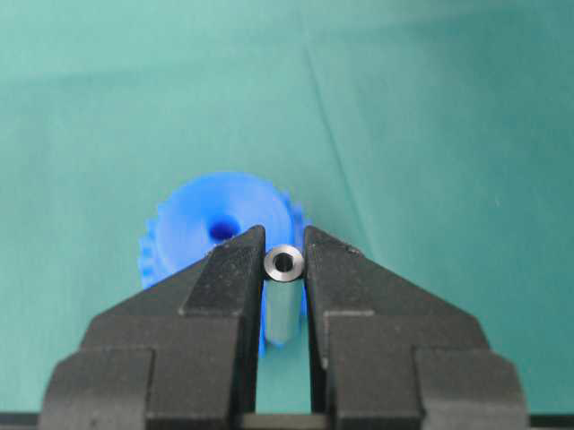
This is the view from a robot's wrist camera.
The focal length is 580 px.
> Say how far the silvery shaft at pixel (284, 263) is from the spot at (447, 347). Give it in metres.
0.063
> The spot at (386, 276) — depth, in metres?
0.114
> Determine the distance from the spot at (467, 135) to the spot at (23, 71). Give it in metres.
0.271
> How far does the camera sit from the spot at (467, 135), in metres?
0.334
> The silvery shaft at pixel (284, 263) — depth, in metres?
0.143
> How far are the spot at (449, 399) and the spot at (539, 372) from each other, in metres?
0.207
> Which one is closer to the lens, the spot at (539, 372) or the spot at (318, 159), in this image?
spot at (539, 372)
